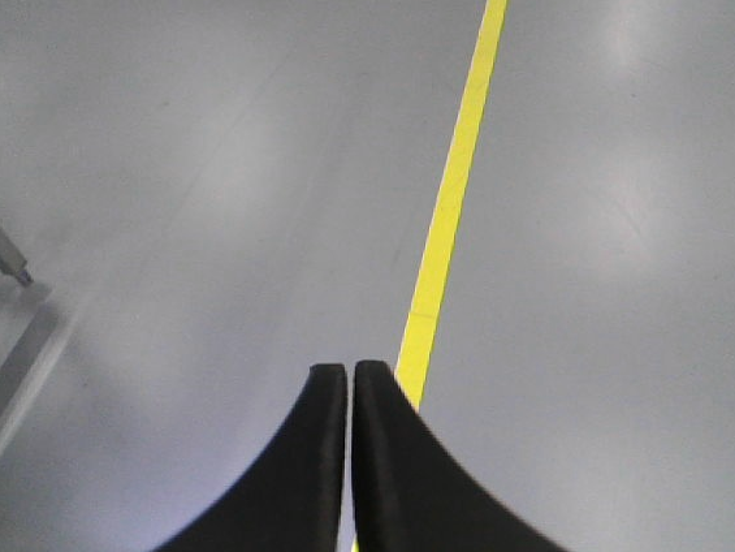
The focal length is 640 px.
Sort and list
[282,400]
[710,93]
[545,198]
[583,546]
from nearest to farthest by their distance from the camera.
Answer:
[583,546] → [282,400] → [545,198] → [710,93]

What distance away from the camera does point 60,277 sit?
4.410 ft

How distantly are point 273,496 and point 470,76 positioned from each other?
1.691 metres

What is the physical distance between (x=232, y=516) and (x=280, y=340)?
1.174 metres

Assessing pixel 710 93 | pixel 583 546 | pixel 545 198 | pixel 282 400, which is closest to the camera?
pixel 583 546

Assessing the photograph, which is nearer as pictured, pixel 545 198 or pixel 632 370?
pixel 632 370

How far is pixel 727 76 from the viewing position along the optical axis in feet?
5.272

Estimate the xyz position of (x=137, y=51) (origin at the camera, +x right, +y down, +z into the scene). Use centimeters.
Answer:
(-65.2, -63.7, 178.7)

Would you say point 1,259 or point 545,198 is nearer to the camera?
point 1,259

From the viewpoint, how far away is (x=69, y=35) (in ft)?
6.036

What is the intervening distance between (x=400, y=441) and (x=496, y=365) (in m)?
1.128

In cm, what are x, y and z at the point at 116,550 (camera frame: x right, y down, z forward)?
(-39.7, 43.3, 103.0)

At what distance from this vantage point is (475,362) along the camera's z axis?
118.7 centimetres

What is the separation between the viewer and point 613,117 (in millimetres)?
1539

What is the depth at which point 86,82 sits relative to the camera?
5.622 feet

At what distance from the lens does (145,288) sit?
131.8cm

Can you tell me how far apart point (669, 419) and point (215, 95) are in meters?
1.276

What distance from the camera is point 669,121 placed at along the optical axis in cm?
152.3

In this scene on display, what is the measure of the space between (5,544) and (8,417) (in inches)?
9.00

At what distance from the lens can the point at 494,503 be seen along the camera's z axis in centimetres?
7.4

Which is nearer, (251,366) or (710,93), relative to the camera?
(251,366)

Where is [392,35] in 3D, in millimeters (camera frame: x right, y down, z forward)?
(69, -669, 1770)

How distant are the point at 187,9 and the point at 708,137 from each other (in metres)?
1.458
